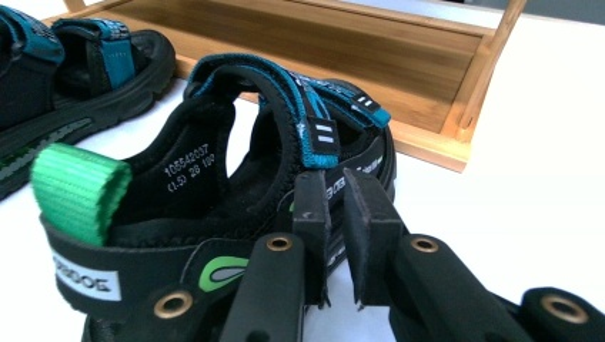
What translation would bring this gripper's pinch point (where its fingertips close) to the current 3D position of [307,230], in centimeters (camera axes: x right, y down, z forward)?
(-0.8, 0.7, -4.2)

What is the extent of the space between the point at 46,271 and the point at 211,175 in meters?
0.100

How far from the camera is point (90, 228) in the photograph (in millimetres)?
84

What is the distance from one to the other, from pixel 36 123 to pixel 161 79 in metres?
0.087

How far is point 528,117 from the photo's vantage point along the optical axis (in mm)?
230

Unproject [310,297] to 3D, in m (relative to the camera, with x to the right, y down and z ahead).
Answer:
(0.002, 0.030, 0.074)

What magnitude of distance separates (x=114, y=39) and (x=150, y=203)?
0.476ft

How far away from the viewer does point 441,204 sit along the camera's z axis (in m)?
0.176

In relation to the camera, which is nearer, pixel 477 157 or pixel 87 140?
pixel 477 157

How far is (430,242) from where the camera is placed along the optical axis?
0.067 meters

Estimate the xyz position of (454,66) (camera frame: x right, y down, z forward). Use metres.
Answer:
(0.138, -0.095, 0.279)

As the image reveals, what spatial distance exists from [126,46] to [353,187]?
8.19 inches

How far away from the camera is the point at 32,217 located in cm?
17.6

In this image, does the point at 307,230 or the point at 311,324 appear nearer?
the point at 307,230

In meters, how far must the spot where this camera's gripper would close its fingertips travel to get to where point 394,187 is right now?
0.080

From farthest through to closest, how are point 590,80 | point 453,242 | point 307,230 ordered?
1. point 590,80
2. point 453,242
3. point 307,230

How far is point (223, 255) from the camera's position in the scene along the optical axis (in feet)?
0.273

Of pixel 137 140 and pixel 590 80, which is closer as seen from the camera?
pixel 137 140

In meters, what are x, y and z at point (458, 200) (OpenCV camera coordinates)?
(0.090, 0.017, 0.178)

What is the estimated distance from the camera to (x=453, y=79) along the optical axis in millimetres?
264

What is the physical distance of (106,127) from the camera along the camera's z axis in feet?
0.749

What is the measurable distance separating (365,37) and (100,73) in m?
0.244

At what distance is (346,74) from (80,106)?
0.202m

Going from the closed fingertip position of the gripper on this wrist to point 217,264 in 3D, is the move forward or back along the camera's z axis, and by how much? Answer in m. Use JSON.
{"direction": "back", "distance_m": 0.030}

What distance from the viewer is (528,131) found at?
21.9cm

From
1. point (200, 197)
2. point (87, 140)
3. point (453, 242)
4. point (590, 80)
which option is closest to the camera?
point (200, 197)

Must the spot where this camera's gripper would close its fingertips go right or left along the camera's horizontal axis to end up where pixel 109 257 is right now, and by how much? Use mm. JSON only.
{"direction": "left", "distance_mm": 62}
